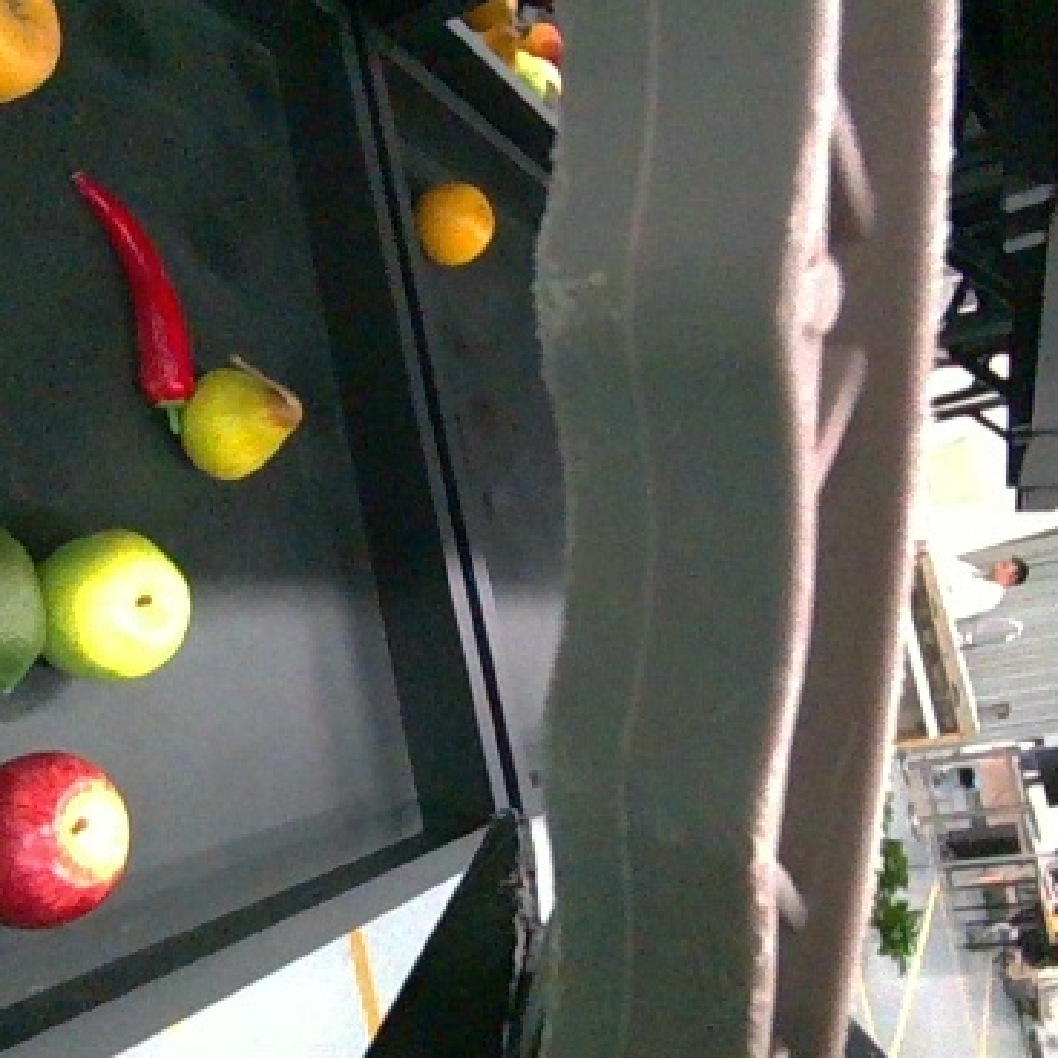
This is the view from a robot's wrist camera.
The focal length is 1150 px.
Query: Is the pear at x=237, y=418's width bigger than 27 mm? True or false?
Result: true
